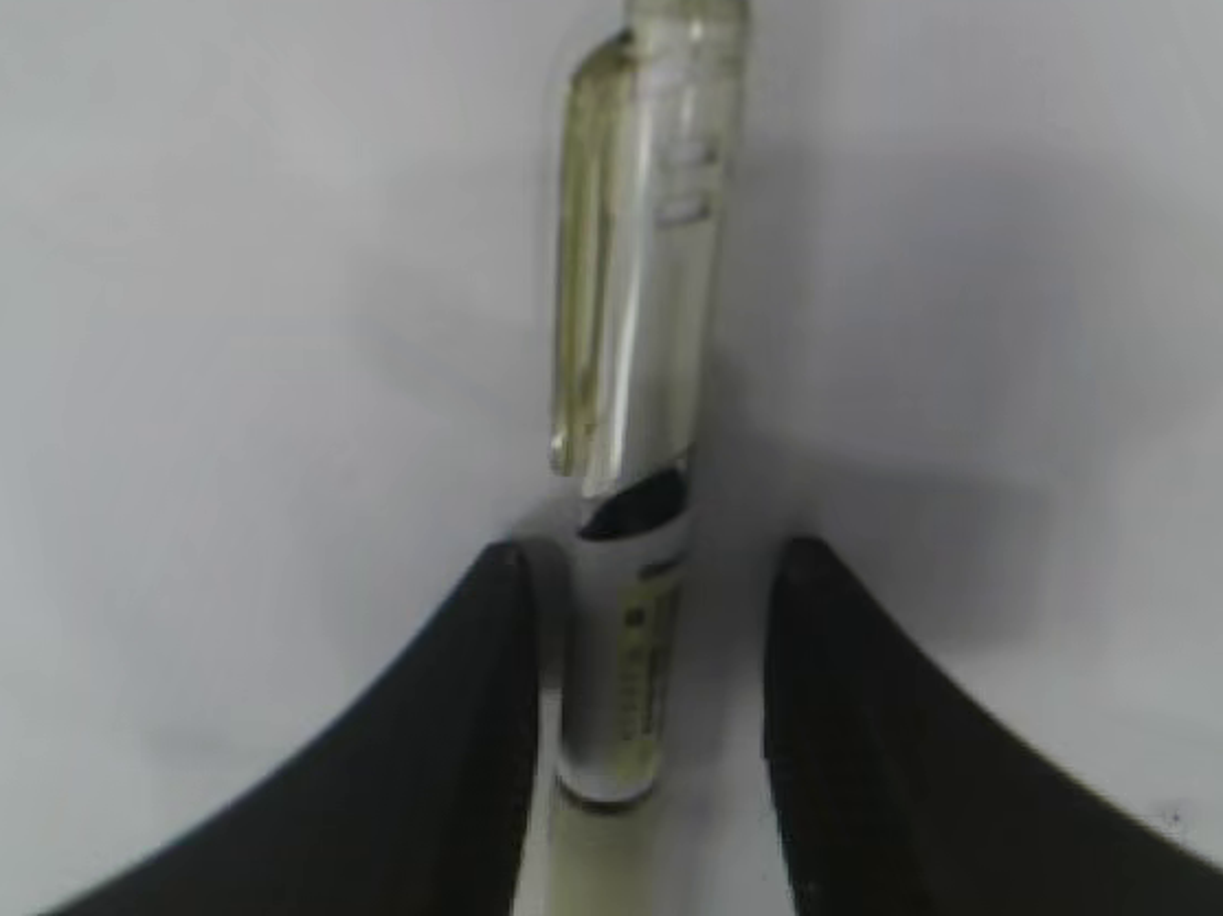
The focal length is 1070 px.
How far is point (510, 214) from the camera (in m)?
0.106
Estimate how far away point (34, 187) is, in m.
0.108
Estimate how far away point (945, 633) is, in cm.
12.1
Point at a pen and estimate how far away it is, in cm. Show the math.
Location: (655, 93)
Endpoints: (557, 328), (705, 341)
Apparent size = √((705 - 557)² + (341 - 328)²) = 149 px
Actual size ≈ 1.4 cm
Distance = focal length · actual size / apparent size = 1070 · 1.4 / 149 = 10.1 cm
